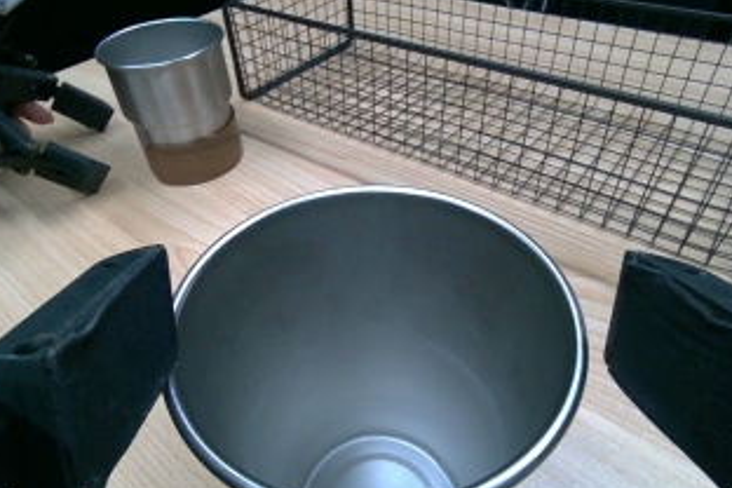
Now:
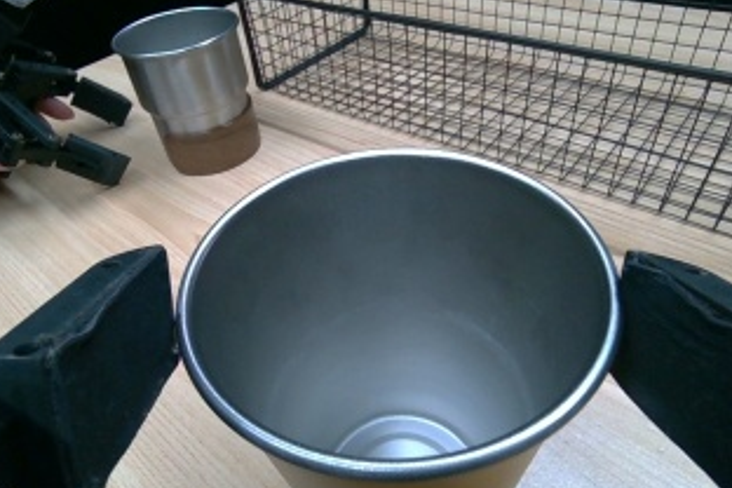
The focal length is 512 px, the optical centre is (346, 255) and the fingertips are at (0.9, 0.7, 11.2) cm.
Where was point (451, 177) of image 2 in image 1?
[437, 216]
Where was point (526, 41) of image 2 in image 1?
[505, 68]
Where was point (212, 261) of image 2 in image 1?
[200, 286]
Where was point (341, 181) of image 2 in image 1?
[331, 214]
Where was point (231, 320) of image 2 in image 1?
[215, 342]
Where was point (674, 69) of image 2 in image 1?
[643, 102]
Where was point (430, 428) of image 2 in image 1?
[408, 449]
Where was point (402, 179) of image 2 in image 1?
[390, 215]
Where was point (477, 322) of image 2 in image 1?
[458, 355]
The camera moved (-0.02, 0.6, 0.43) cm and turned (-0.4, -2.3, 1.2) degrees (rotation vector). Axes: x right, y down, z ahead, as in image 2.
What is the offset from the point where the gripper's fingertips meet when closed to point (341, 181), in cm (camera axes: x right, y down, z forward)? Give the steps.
In image 1: (331, 214)
Lens distortion: small
Without the rotation = (331, 214) rotated by (0.4, 2.3, -1.2) degrees = (351, 211)
Parallax in y = 211 − 181 = 30 px
Pixels from centre = 211 − 255 = -44 px
Depth = (focal length × move down − pixels from centre × move ahead) / parallax = (512 × 0.6 − (-44) × 0.43) / 30 = (307.2 − (-18.92)) / 30 = 326.12 / 30 = 10.9 cm
Right of the camera = (x − centre x) × depth / focal length = (341 − 346) × 10.9 / 512 = -0.1 cm
Down from the camera = (y − centre y) × depth / focal length = (181 − 255) × 10.9 / 512 = -1.6 cm
From the fingertips = (right, down, depth) − fingertips = (-0.1, -1.6, 10.9) − (0.9, 0.7, 11.2) = (-1.0, -2.3, -0.3) cm
If I closed now, would that point be between the fingertips? no
